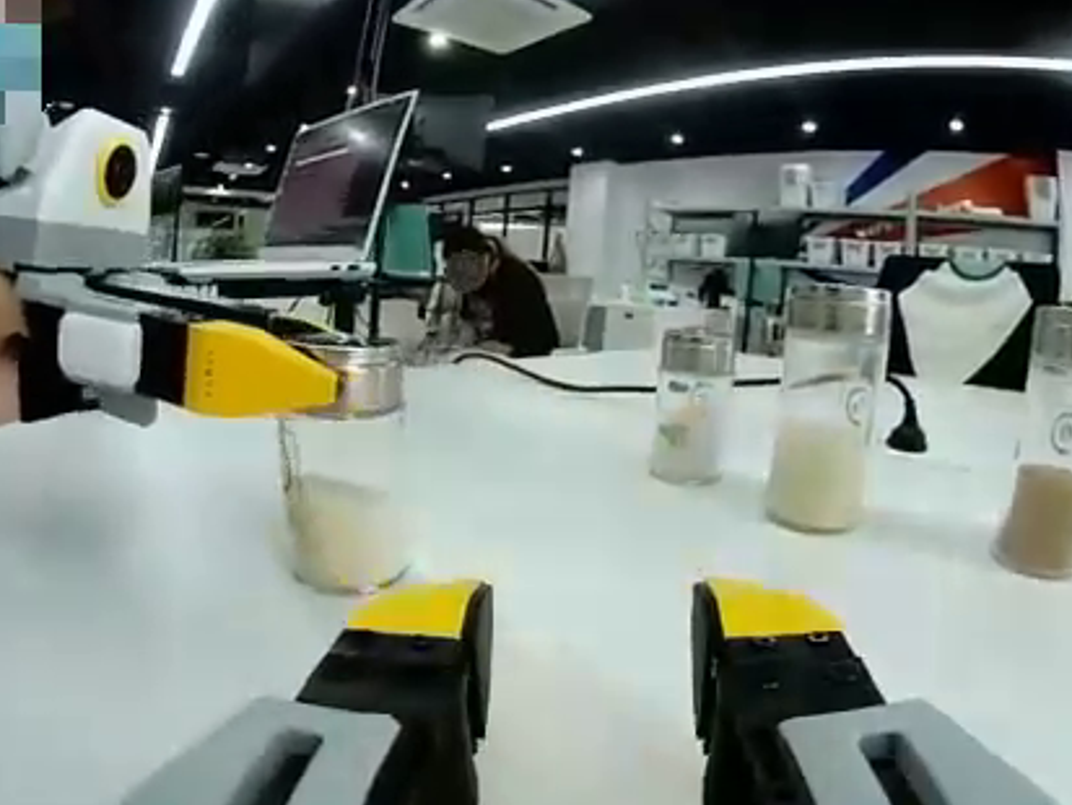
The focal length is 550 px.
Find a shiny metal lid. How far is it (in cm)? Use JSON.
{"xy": [691, 351], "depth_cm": 30.9}
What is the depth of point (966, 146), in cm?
404.7
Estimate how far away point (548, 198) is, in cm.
558.8
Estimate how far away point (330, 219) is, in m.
0.681
